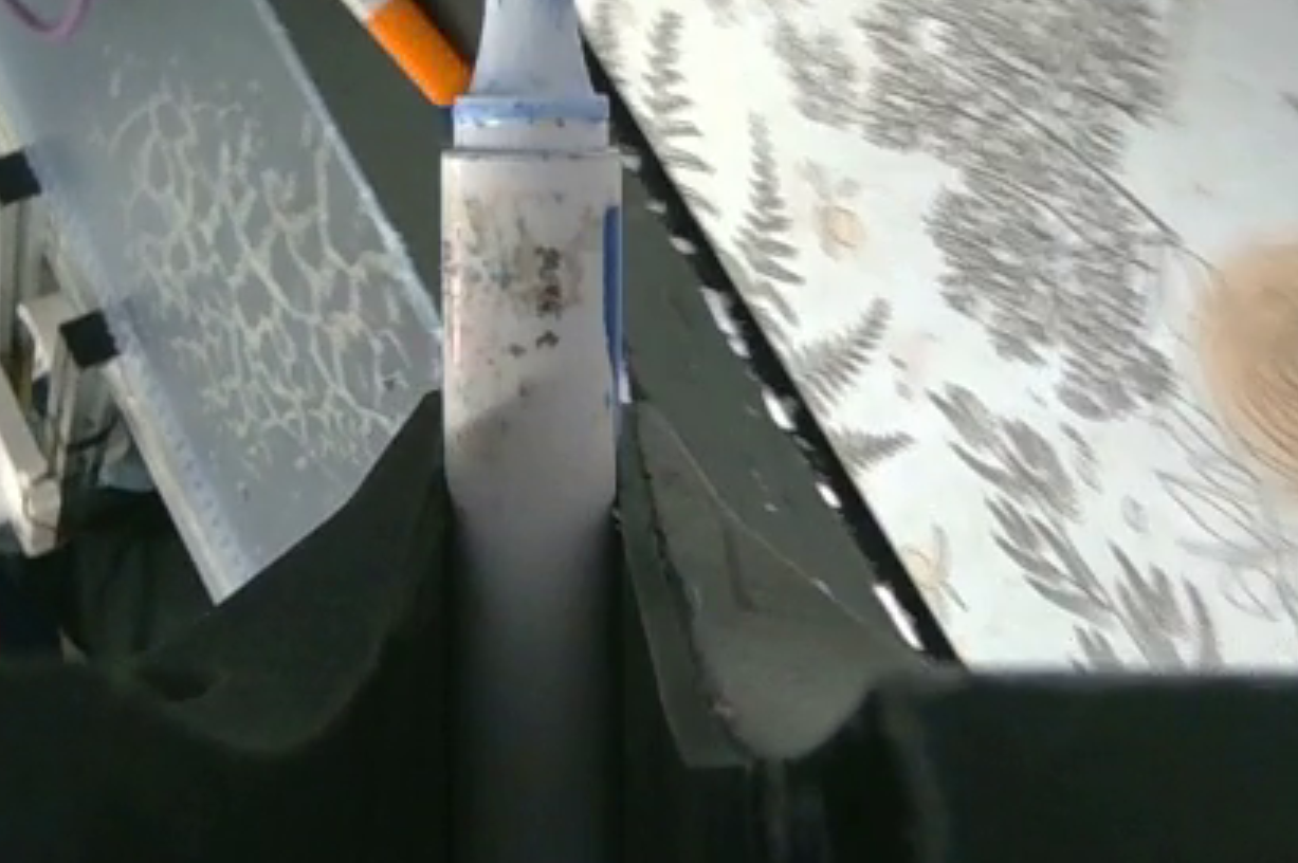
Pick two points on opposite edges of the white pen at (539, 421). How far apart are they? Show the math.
Actual size ≈ 1.6 cm
Edges: (445, 421), (617, 421)
Size in pixels = 617 - 445 = 172 px
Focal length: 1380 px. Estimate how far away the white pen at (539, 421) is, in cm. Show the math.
Depth = focal length × actual size / size in pixels = 1380 × 1.6 / 172 = 12.8 cm
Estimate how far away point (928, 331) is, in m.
0.25
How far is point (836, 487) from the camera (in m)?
0.29
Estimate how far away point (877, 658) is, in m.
0.08
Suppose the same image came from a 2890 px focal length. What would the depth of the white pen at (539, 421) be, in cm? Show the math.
Depth = focal length × actual size / size in pixels = 2890 × 1.6 / 172 = 26.9 cm
